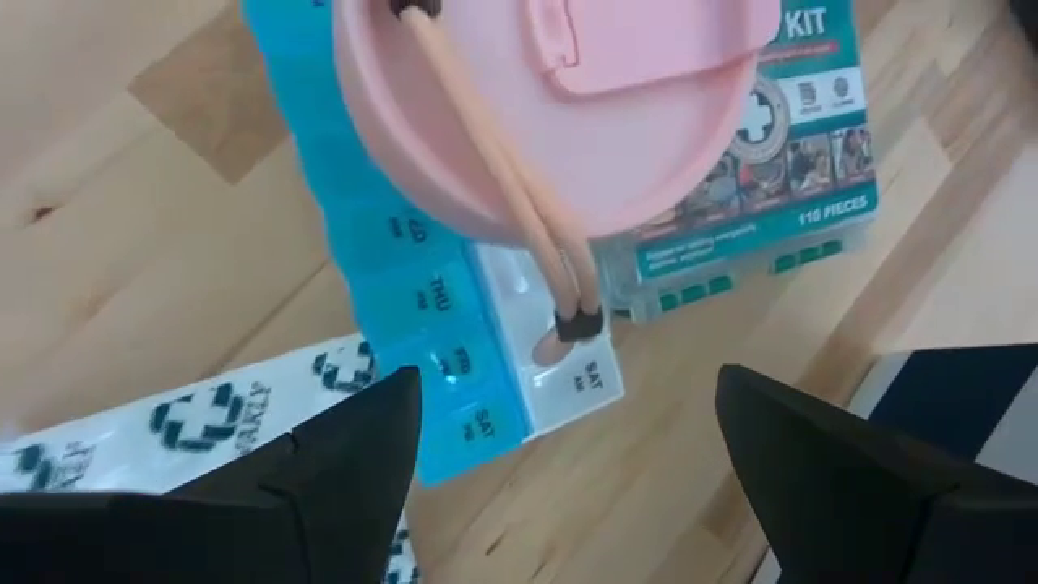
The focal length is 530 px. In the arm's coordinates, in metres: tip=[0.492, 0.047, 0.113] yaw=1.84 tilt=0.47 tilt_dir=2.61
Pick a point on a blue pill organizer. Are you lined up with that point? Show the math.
Blue pill organizer: at (414, 309)
Going straight down, the gripper lands at: (465, 336)
Offset right in the picture ≈ -0.019 m
Offset up in the picture ≈ 0.010 m
Picture right, in the arm's axes = (cos(yaw), sin(yaw)) = (cos(1.84), sin(1.84)) = (-0.266, 0.964)
Picture up, in the arm's axes = (-sin(yaw), cos(yaw)) = (-0.964, -0.266)
Move = offset right * picture right + offset up * picture up = -0.019 * (-0.266, 0.964) + 0.010 * (-0.964, -0.266) = (-0.005, -0.021) m
New position = tip + move = (0.492, 0.047) + (-0.005, -0.021) = (0.487, 0.026) m
Length of the move = sqrt((-0.005)^2 + (-0.021)^2) = 0.022 m
Lined up (within 0.02 m)? 0.022 >= 0.02, so no
